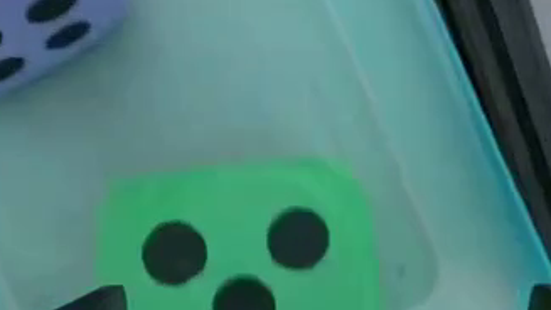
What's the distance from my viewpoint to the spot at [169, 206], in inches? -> 5.5 inches.
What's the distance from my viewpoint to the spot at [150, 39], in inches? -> 8.8 inches.
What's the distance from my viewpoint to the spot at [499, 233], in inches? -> 8.0 inches.
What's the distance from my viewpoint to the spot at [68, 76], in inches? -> 8.6 inches.
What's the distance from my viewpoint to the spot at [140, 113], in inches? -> 8.7 inches.
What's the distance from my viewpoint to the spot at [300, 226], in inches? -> 5.6 inches.
